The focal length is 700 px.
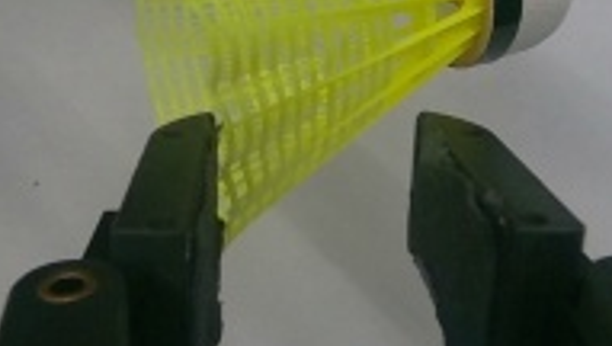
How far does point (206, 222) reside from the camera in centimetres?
8.1

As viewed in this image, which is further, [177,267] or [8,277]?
[8,277]

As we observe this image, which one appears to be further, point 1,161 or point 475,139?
point 1,161

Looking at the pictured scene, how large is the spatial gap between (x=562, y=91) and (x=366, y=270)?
0.254 ft

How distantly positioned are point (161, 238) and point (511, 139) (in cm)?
14.7

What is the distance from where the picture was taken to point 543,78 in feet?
0.67

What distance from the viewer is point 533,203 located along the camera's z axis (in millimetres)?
77

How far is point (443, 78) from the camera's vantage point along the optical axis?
0.676 ft

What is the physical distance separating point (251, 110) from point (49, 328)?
62mm

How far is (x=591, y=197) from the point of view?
194mm

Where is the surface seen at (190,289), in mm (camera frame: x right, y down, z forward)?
(-12, 12, 73)

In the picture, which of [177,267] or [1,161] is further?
[1,161]

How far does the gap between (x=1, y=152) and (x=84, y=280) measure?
0.15 m

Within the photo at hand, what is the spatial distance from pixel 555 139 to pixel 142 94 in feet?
0.39

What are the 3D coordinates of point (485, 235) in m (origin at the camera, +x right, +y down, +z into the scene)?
(0.019, 0.007, 0.076)

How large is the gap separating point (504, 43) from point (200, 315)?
0.08 metres

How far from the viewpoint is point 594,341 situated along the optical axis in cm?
6.7

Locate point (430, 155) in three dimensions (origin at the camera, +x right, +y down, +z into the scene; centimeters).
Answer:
(1.7, -0.3, 9.6)

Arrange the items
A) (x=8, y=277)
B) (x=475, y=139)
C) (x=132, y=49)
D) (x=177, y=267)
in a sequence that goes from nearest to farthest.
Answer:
(x=177, y=267)
(x=475, y=139)
(x=8, y=277)
(x=132, y=49)

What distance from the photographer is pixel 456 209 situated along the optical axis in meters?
0.09

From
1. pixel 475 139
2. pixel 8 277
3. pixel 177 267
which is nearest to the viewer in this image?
pixel 177 267

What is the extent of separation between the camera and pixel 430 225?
9.5cm

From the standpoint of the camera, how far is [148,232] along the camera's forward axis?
72mm
